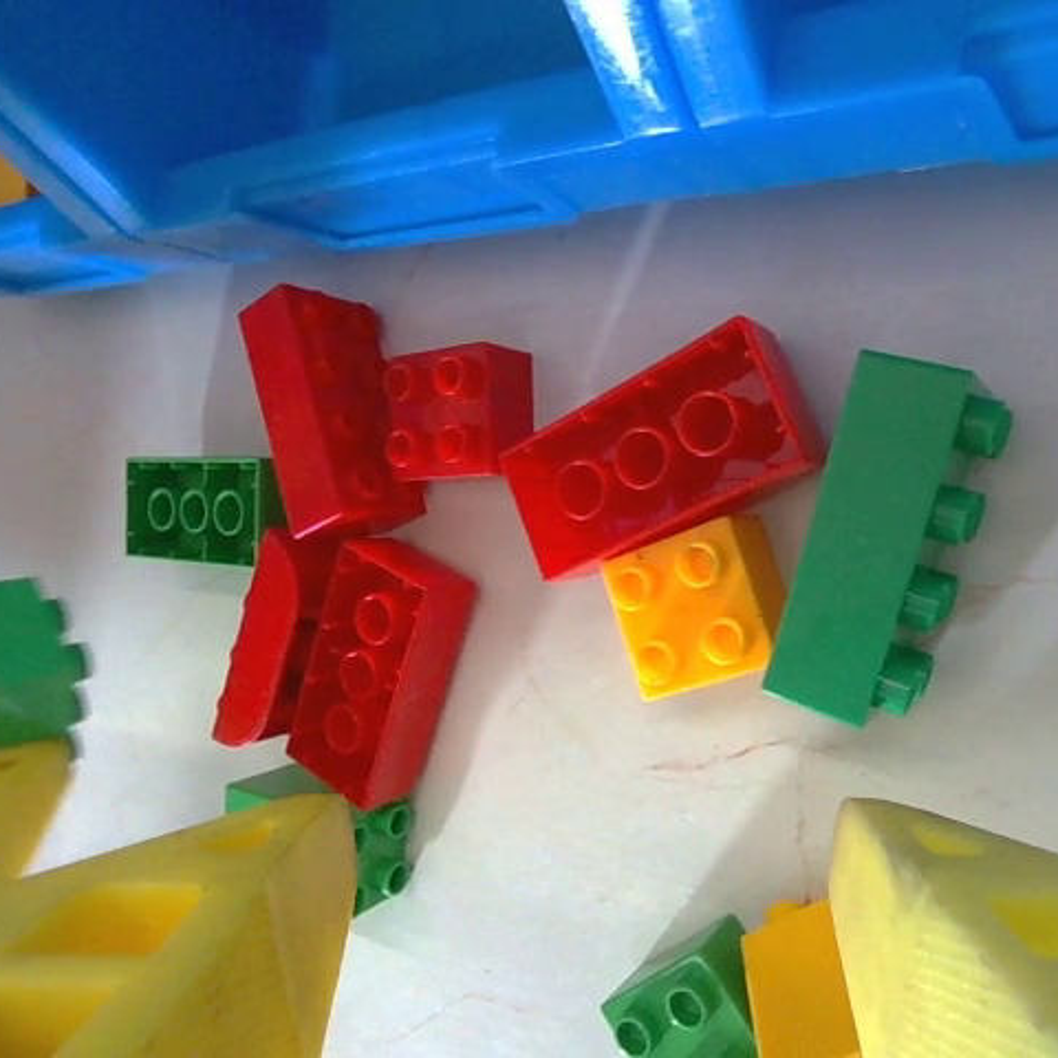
[request] Let's figure out how wide the yellow lego at (x=697, y=596) is.
[reply] Looks like 35 millimetres.
[request] Distance of the orange-yellow brick at (x=799, y=1001) from the lens?
[reply] 163 millimetres or so.
